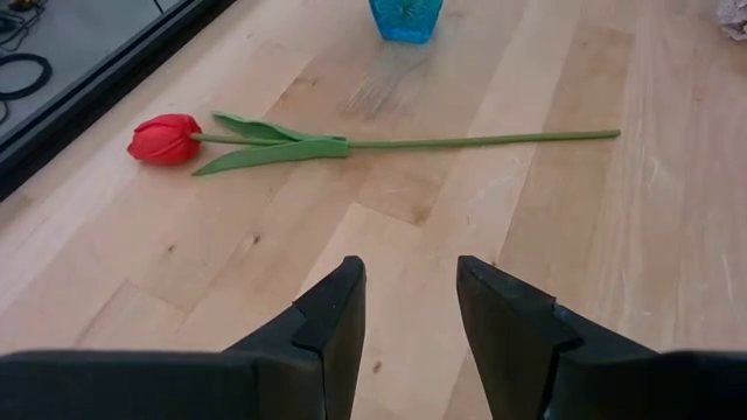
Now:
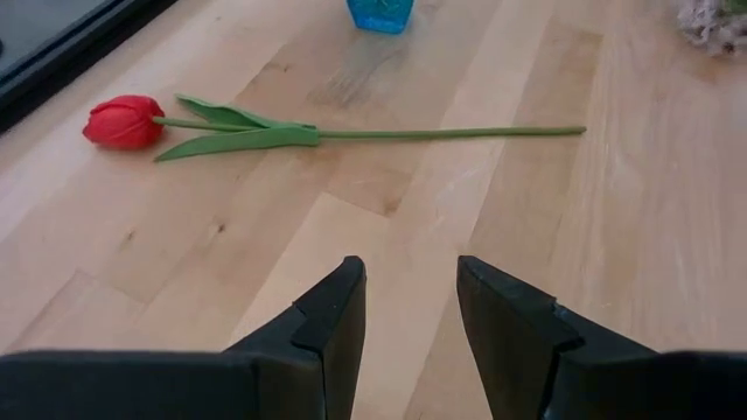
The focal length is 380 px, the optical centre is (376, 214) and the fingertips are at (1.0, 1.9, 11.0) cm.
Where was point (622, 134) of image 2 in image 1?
[659, 136]
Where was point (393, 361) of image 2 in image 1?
[425, 370]
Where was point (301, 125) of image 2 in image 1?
[331, 137]
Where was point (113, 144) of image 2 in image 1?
[155, 160]
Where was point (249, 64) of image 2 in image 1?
[280, 79]
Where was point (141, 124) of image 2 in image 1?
[180, 141]
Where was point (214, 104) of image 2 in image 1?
[247, 119]
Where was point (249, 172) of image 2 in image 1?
[282, 184]
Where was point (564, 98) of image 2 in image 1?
[596, 101]
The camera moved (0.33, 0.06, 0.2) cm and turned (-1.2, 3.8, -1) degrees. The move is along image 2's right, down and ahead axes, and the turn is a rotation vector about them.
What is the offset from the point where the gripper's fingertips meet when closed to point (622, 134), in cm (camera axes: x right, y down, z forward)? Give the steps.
Same point in image 1: (659, 136)
Lens distortion: small
Corrected for the turn = (659, 136) rotated by (1.2, -3.8, 1) degrees = (624, 136)
Disparity in x = 624 − 622 = 2 px, too small to triangulate
Depth by eye ≈ 26.9 cm
Right of the camera ≈ 17.7 cm
Down from the camera ≈ -5.7 cm
Offset = (right, down, depth) − fingertips = (17.7, -5.7, 26.9) − (1.0, 1.9, 11.0) = (16.7, -7.6, 15.9) cm
Between the fingers? no
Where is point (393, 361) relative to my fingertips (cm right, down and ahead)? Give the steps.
Same point in image 1: (425, 370)
Lens distortion: small
Corrected for the turn = (425, 370) rotated by (1.2, -3.8, 1) degrees = (397, 360)
Disparity in x = 397 − 393 = 4 px, too small to triangulate
Depth by eye ≈ 18.6 cm
Right of the camera = (x − centre x) × depth ÷ focal length = (393 − 376) × 18.6 ÷ 380 = 0.8 cm
Down from the camera = (y − centre y) × depth ÷ focal length = (361 − 214) × 18.6 ÷ 380 = 7.2 cm
Offset = (right, down, depth) − fingertips = (0.8, 7.2, 18.6) − (1.0, 1.9, 11.0) = (-0.2, 5.3, 7.6) cm
Between the fingers? no
